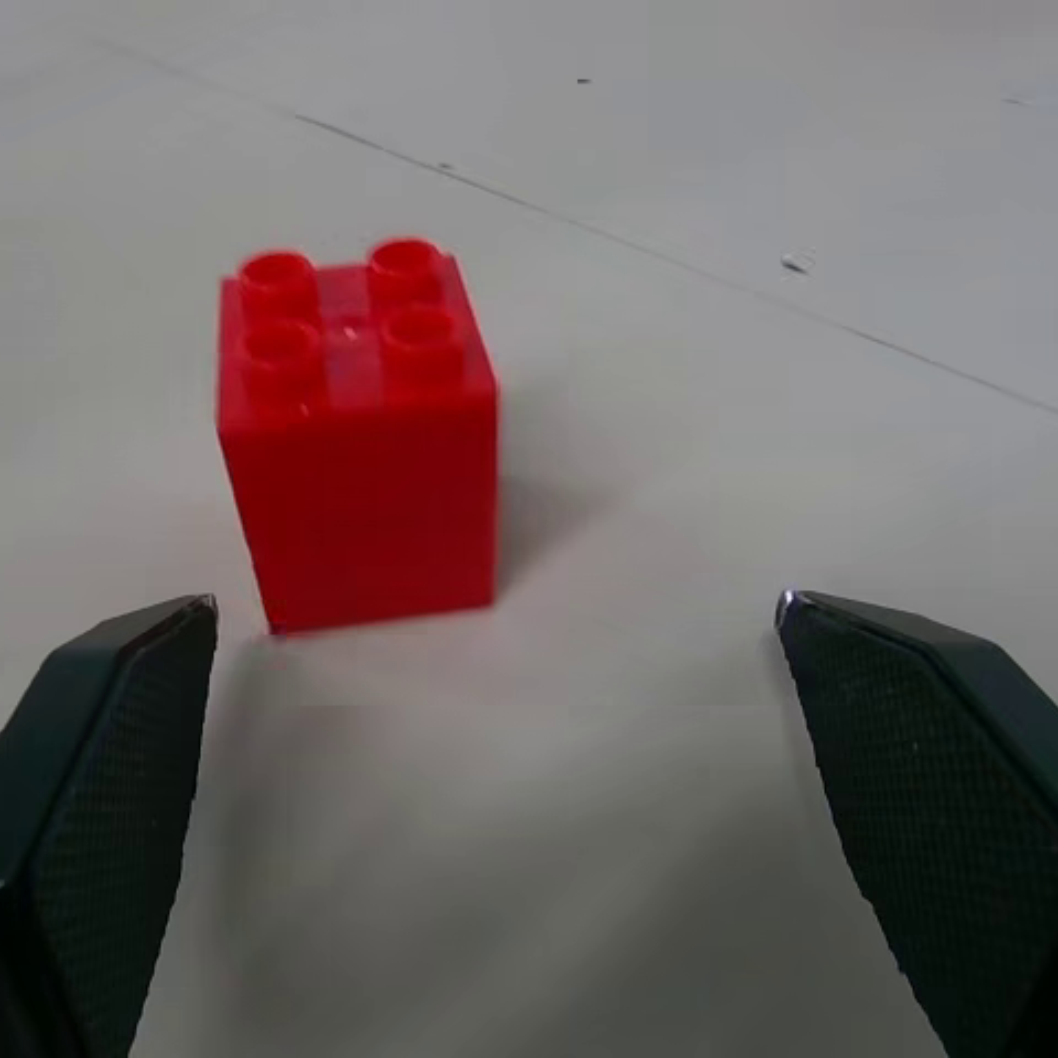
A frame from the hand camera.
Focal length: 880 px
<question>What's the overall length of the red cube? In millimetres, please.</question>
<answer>45 mm</answer>
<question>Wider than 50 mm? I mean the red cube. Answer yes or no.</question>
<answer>no</answer>
